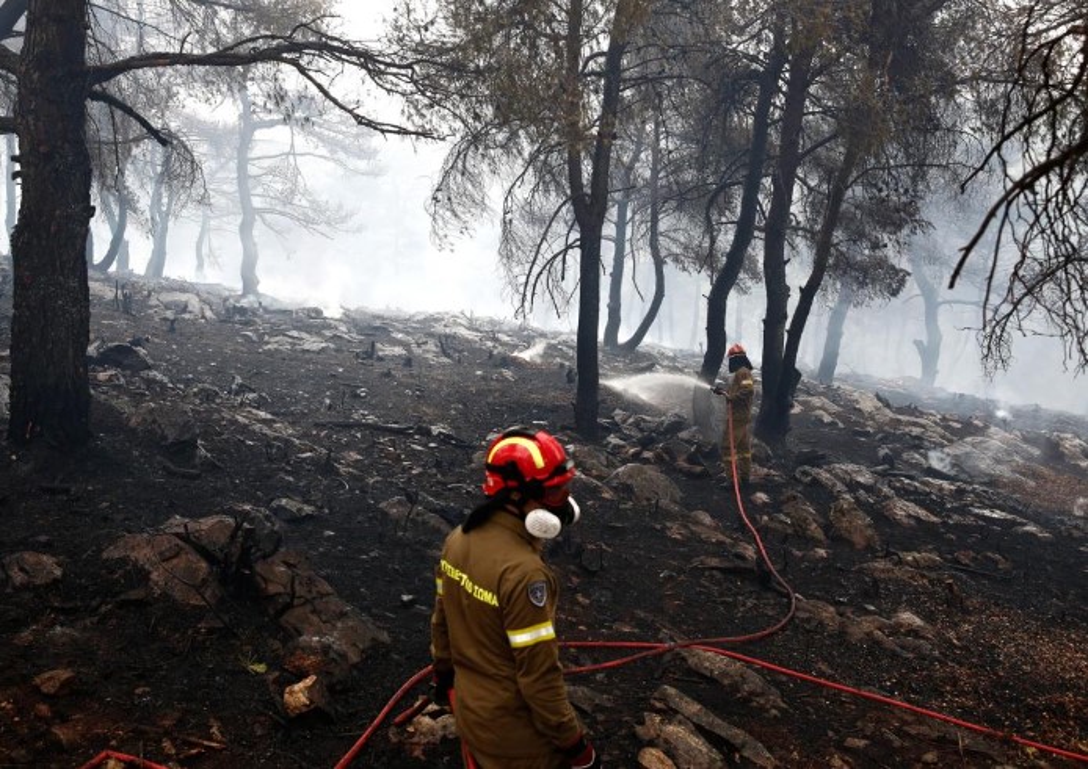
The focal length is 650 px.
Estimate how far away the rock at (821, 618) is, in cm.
531.2
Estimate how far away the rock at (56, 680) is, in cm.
311.1
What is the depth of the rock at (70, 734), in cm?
285.4
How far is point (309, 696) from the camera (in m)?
3.305
